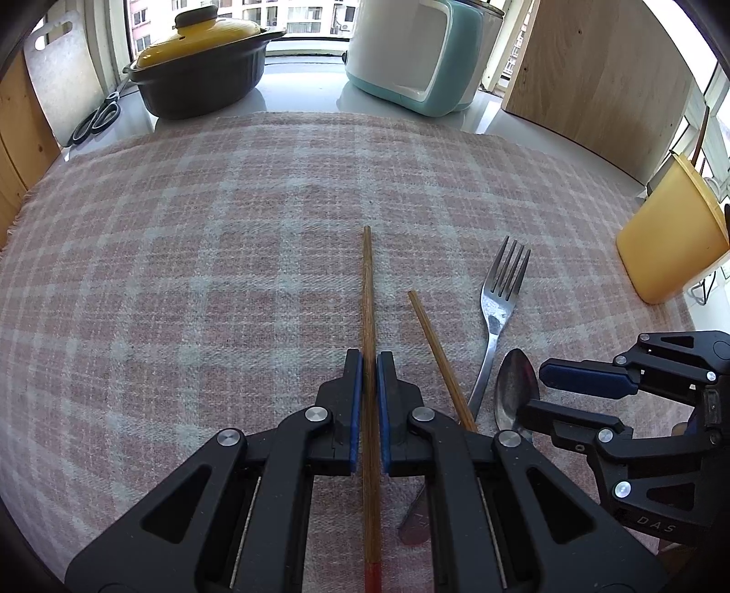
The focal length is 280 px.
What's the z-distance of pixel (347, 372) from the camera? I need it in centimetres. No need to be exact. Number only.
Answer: 10
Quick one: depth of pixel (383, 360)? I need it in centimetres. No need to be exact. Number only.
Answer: 11
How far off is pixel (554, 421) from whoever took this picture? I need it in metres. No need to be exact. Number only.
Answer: 0.09
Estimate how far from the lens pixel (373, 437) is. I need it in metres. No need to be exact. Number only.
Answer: 0.11
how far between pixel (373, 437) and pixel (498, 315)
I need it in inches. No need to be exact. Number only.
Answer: 4
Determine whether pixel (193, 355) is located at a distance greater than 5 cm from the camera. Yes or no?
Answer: Yes
